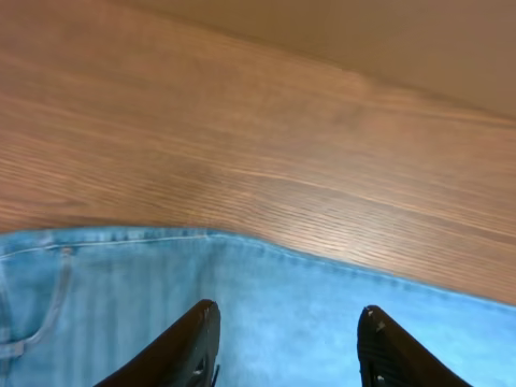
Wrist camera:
- How far forward of the tool tip is the jeans at [65, 296], along the tool axis?
a: 40 mm
b: 121 mm
c: 212 mm
d: 69 mm
- c
- How far across, left or right, is the jeans at [65, 296] from the jaws?
a: left: 241 mm
b: right: 241 mm
- a
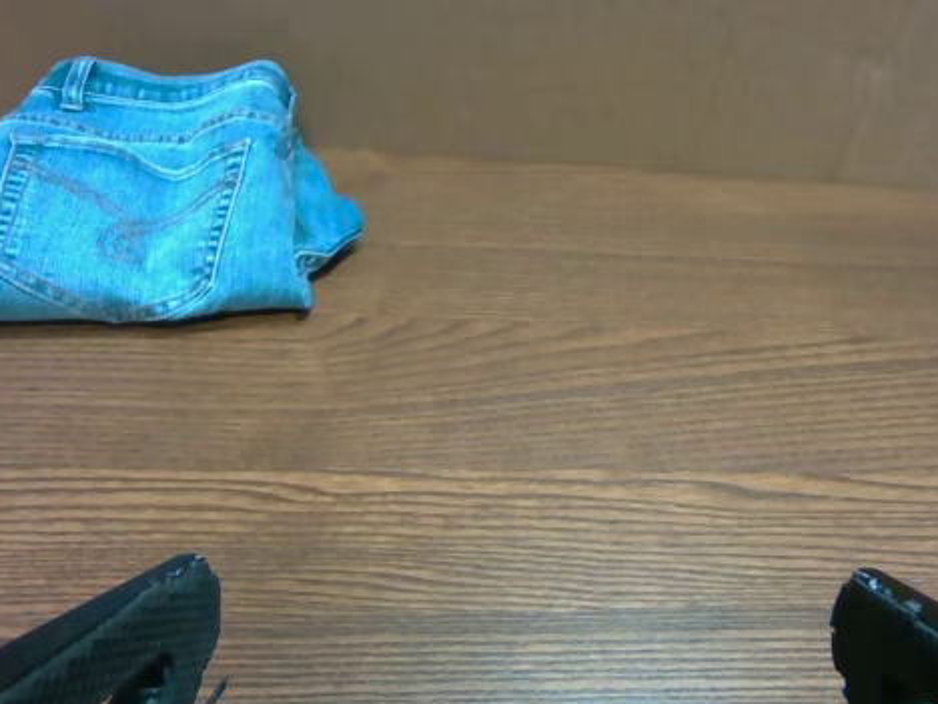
- How far forward of the tool tip is the jeans at [139, 207], along the tool axis?
a: 801 mm
b: 313 mm
c: 501 mm
d: 1281 mm
- b
- How far across, left or right, is the jeans at [139, 207] from the jaws?
a: right: 233 mm
b: left: 233 mm
- b
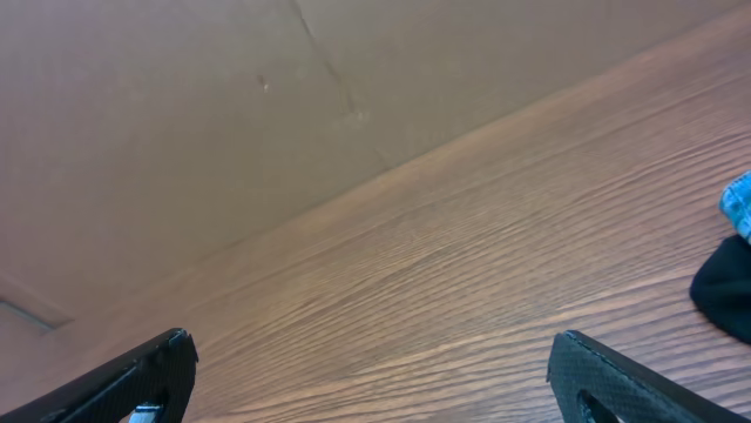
- How far forward of the tool tip is the black garment at [721, 287], along the tool axis?
a: 62 mm
b: 111 mm
- b
- How far across, left or right, is the black garment at [721, 287] from the jaws?
a: right: 203 mm
b: left: 203 mm
- a
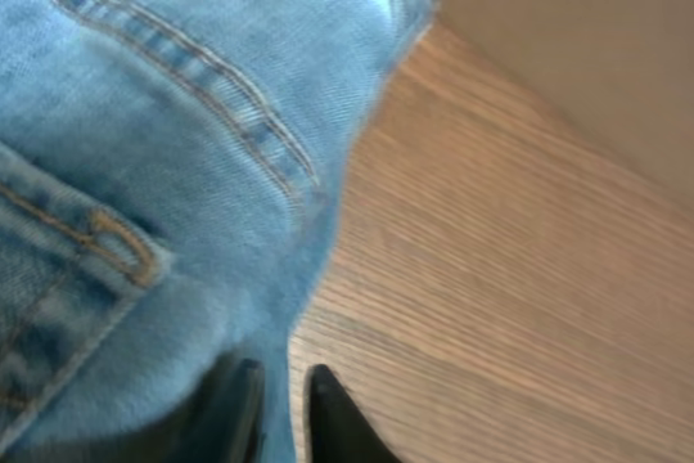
- How far forward of the tool tip is the jeans at [115, 135], along the tool axis?
a: 66 mm
b: 129 mm
- a
- How far across, left or right, is the jeans at [115, 135] from the jaws?
a: right: 56 mm
b: left: 56 mm
- b
